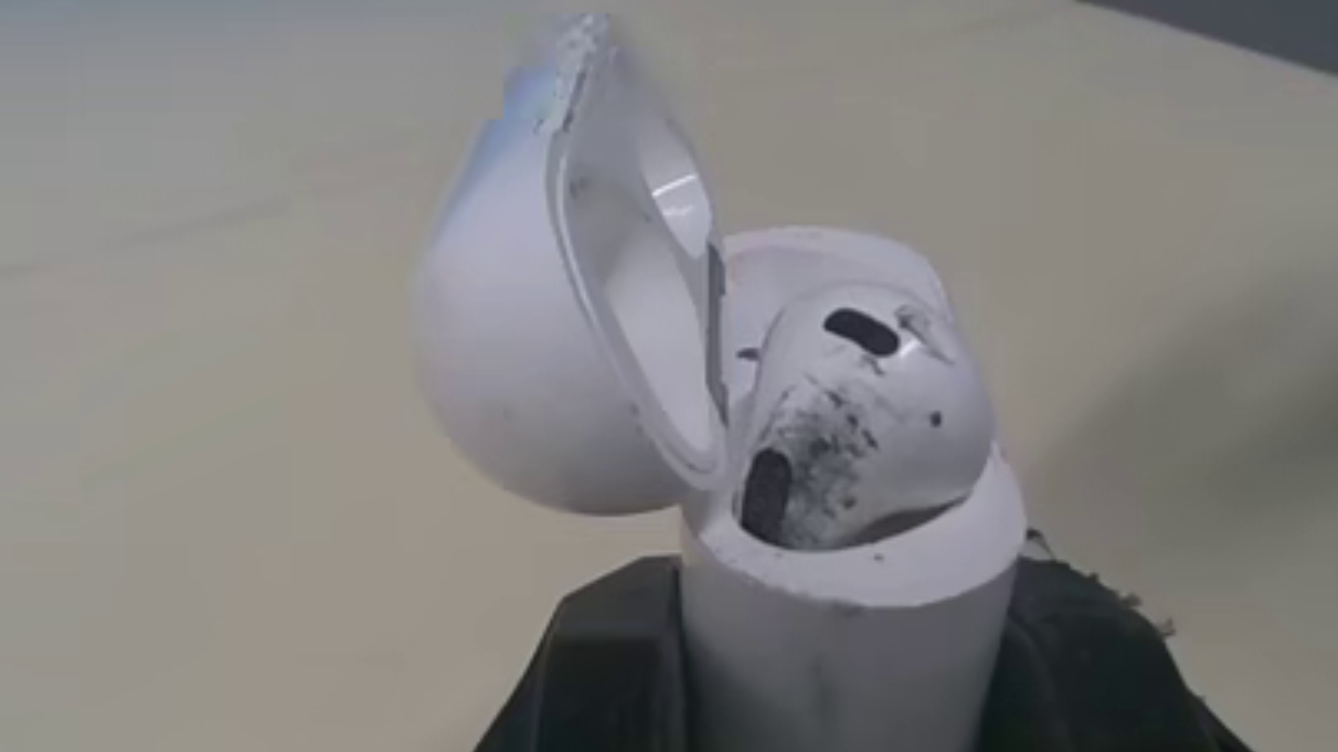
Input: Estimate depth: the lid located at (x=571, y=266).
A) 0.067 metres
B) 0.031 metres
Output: A
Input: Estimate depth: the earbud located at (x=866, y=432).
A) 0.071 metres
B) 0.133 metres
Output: A
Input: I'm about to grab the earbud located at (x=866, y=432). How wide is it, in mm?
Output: 14 millimetres
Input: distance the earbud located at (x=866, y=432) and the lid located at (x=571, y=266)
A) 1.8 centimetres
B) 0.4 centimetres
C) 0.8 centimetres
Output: A
